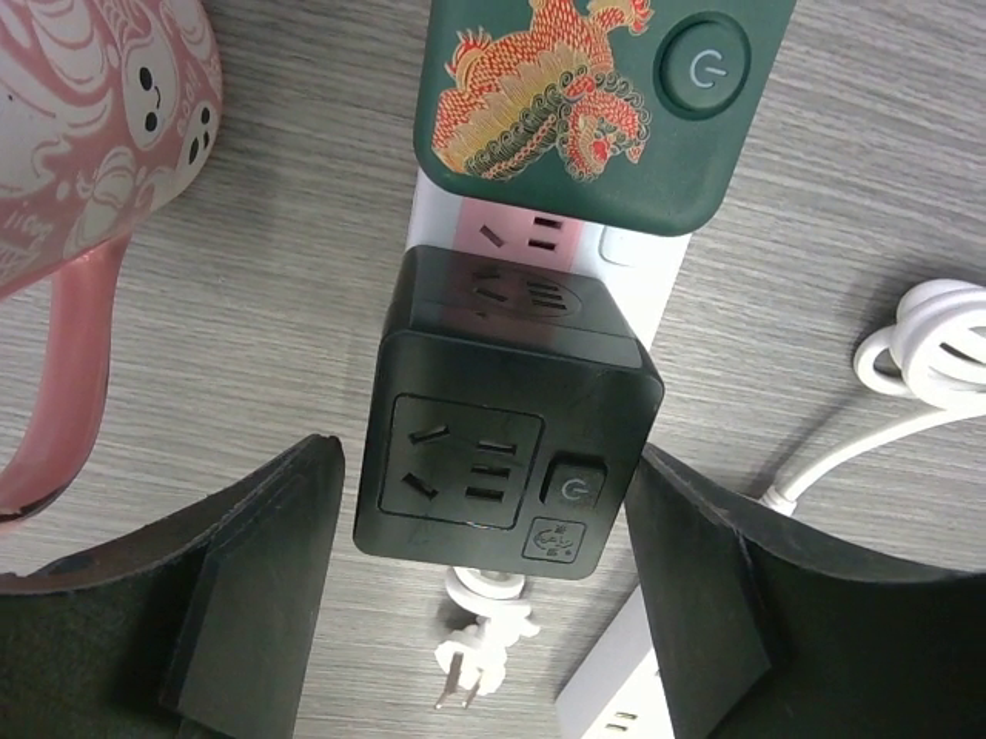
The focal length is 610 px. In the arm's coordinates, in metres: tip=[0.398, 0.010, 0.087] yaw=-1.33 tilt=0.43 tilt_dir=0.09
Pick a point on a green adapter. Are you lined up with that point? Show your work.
Green adapter: pixel (593, 100)
Where the gripper would land: (480, 446)
Error right in the image ≈ 0.017 m
Error up in the image ≈ 0.079 m
Image right, in the arm's axes = (cos(yaw), sin(yaw)) = (cos(-1.33), sin(-1.33)) = (0.238, -0.971)
Image up, in the arm's axes = (-sin(yaw), cos(yaw)) = (0.971, 0.238)
Move = error right × image right + error up × image up = 0.017 × (0.238, -0.971) + 0.079 × (0.971, 0.238) = (0.081, 0.002) m
Goal = tip + move = (0.398, 0.010) + (0.081, 0.002) = (0.479, 0.012) m
Distance to move = √(0.081² + 0.002²) = 0.081 m
Lined up (within 0.02 m)? 0.081 ≥ 0.02, so no
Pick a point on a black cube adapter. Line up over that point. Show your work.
Black cube adapter: pixel (501, 416)
Where the gripper would land: (480, 446)
Error right in the image ≈ 0.002 m
Error up in the image ≈ 0.022 m
Image right, in the arm's axes = (cos(yaw), sin(yaw)) = (cos(-1.33), sin(-1.33)) = (0.238, -0.971)
Image up, in the arm's axes = (-sin(yaw), cos(yaw)) = (0.971, 0.238)
Move = error right × image right + error up × image up = 0.002 × (0.238, -0.971) + 0.022 × (0.971, 0.238) = (0.022, 0.003) m
Goal = tip + move = (0.398, 0.010) + (0.022, 0.003) = (0.420, 0.013) m
Distance to move = √(0.022² + 0.003²) = 0.022 m
Lined up already (within 0.02 m)? 0.022 ≥ 0.02, so no
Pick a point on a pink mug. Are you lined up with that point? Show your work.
Pink mug: pixel (77, 139)
Where the gripper would land: (480, 446)
Error right in the image ≈ -0.067 m
Error up in the image ≈ 0.073 m
Image right, in the arm's axes = (cos(yaw), sin(yaw)) = (cos(-1.33), sin(-1.33)) = (0.238, -0.971)
Image up, in the arm's axes = (-sin(yaw), cos(yaw)) = (0.971, 0.238)
Move = error right × image right + error up × image up = -0.067 × (0.238, -0.971) + 0.073 × (0.971, 0.238) = (0.055, 0.082) m
Goal = tip + move = (0.398, 0.010) + (0.055, 0.082) = (0.453, 0.092) m
Distance to move = √(0.055² + 0.082²) = 0.099 m
Lined up (within 0.02 m)? 0.099 ≥ 0.02, so no
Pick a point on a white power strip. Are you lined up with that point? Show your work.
White power strip: pixel (647, 285)
Where the gripper would land: (480, 446)
Error right in the image ≈ 0.052 m
Error up in the image ≈ 0.027 m
Image right, in the arm's axes = (cos(yaw), sin(yaw)) = (cos(-1.33), sin(-1.33)) = (0.238, -0.971)
Image up, in the arm's axes = (-sin(yaw), cos(yaw)) = (0.971, 0.238)
Move = error right × image right + error up × image up = 0.052 × (0.238, -0.971) + 0.027 × (0.971, 0.238) = (0.039, -0.044) m
Goal = tip + move = (0.398, 0.010) + (0.039, -0.044) = (0.437, -0.034) m
Distance to move = √(0.039² + (-0.044)²) = 0.059 m
Lined up (within 0.02 m)? 0.059 ≥ 0.02, so no
